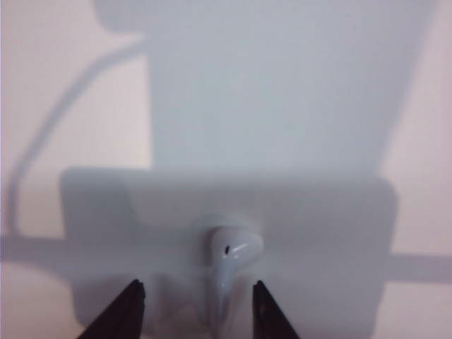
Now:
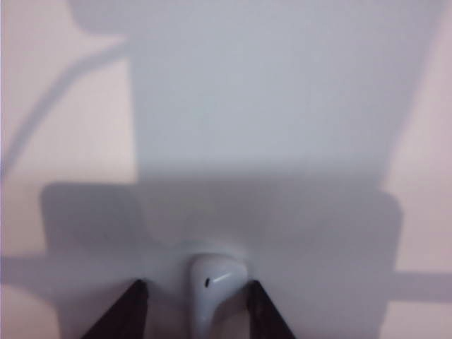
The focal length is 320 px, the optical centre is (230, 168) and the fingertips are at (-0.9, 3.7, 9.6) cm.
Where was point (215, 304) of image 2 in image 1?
[234, 272]
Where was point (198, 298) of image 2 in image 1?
[218, 264]
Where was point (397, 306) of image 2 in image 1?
[394, 286]
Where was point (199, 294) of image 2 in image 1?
[219, 260]
